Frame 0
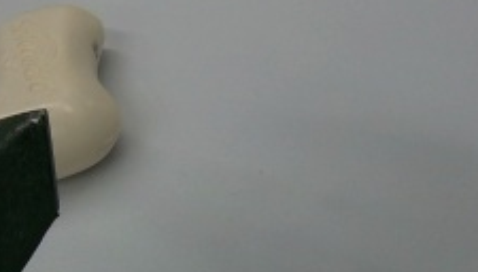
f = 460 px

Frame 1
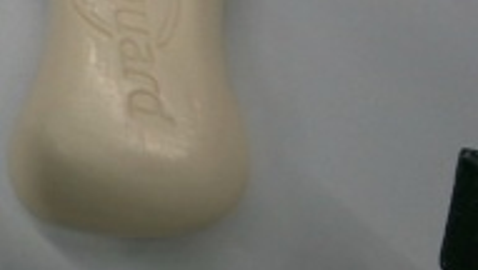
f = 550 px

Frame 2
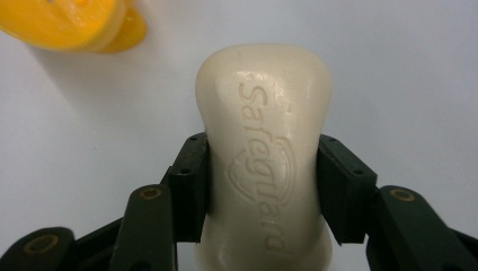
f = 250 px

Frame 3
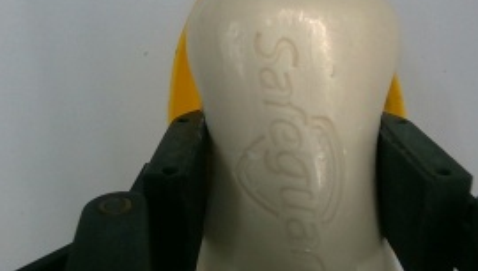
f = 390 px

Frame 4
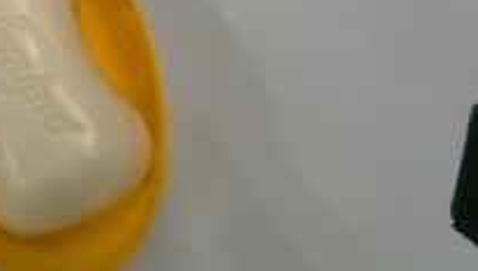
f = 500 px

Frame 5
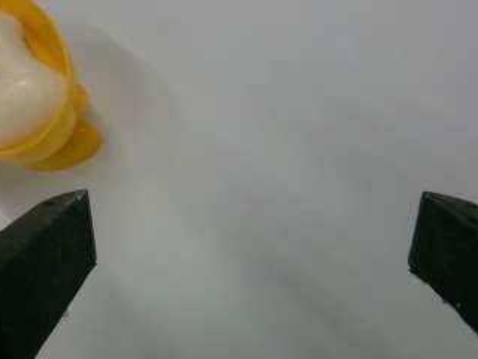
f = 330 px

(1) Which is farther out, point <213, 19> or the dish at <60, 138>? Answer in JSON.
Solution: {"answer": "point <213, 19>"}
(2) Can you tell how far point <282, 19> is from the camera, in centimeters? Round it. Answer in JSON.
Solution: {"answer_cm": 25}
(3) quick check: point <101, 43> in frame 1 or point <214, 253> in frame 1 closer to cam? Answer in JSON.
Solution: {"answer": "point <101, 43> in frame 1"}
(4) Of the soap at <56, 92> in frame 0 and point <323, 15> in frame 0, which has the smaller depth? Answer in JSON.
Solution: {"answer": "soap at <56, 92> in frame 0"}
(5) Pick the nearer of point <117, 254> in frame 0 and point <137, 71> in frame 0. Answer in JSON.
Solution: {"answer": "point <117, 254> in frame 0"}
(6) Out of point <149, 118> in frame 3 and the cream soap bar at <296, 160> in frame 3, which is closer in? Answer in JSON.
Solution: {"answer": "cream soap bar at <296, 160> in frame 3"}
